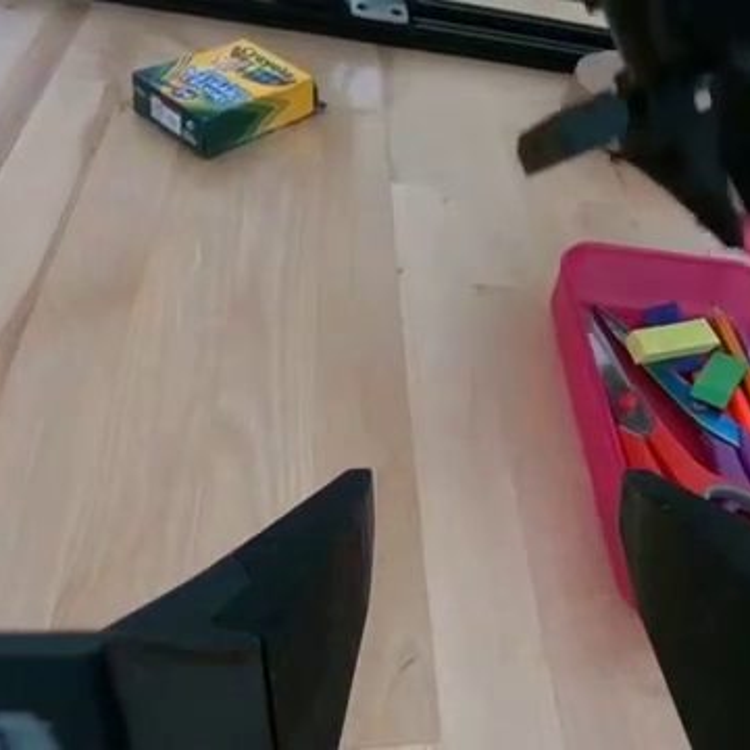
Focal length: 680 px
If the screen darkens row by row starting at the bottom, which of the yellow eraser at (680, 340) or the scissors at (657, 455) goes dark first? the scissors
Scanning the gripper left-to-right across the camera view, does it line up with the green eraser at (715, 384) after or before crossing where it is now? after
